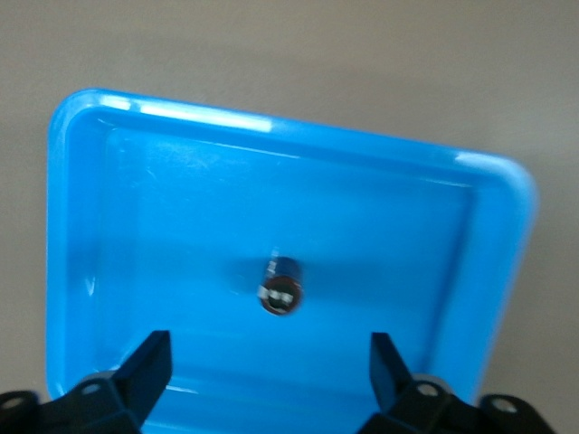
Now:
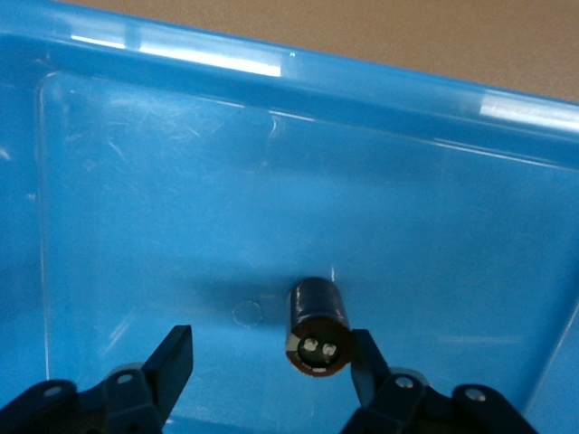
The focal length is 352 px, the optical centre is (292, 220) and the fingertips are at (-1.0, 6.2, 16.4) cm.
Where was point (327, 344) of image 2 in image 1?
[286, 295]
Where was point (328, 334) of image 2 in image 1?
[287, 288]
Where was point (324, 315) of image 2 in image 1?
[283, 275]
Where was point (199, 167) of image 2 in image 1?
[205, 184]
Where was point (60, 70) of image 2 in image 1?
[119, 126]
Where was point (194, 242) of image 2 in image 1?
[201, 233]
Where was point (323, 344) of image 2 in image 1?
[284, 295]
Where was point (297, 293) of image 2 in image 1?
[269, 263]
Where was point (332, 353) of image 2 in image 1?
[290, 300]
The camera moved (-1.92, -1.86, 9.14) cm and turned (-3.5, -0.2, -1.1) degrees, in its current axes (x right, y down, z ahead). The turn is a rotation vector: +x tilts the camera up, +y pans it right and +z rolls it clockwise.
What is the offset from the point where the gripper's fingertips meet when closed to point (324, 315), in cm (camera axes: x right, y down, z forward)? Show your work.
Match in image 1: (283, 275)
Lens distortion: small
Corrected for the turn = (283, 275) rotated by (3.5, 0.2, 1.1) degrees = (283, 253)
Disparity in y = 253 − 315 = -62 px
Pixels from centre = 253 − 220 = 33 px
Depth = (focal length × move down − pixels from centre × move ahead) / disparity = (352 × (-1.86) − 33 × 9.14) / (-62) = (-654.72 − 301.62) / (-62) = -956.34 / (-62) = 15.4 cm
Right of the camera = (x − centre x) × depth / focal length = (324 − 292) × 15.4 / 352 = 1.4 cm
Down from the camera = (y − centre y) × depth / focal length = (315 − 220) × 15.4 / 352 = 4.2 cm
From the fingertips = (right, down, depth) − fingertips = (1.4, 4.2, 15.4) − (-1.0, 6.2, 16.4) = (2.4, -2.0, -1.0) cm
Would the fingertips close on that exact spot? no
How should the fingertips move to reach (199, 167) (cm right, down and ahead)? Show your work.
Match in image 1: (205, 184)
Lens distortion: small
Corrected for the turn = (205, 184) rotated by (3.5, 0.2, 1.1) degrees = (207, 160)
Disparity in x = 207 − 199 = 8 px, too small to triangulate
Depth ≈ 16.8 cm
Right of the camera = (x − centre x) × depth / focal length = (199 − 292) × 16.8 / 352 = -4.4 cm
Down from the camera = (y − centre y) × depth / focal length = (167 − 220) × 16.8 / 352 = -2.5 cm
From the fingertips = (right, down, depth) − fingertips = (-4.4, -2.5, 16.8) − (-1.0, 6.2, 16.4) = (-3.4, -8.7, 0.4) cm
Would the fingertips close on that exact spot? no
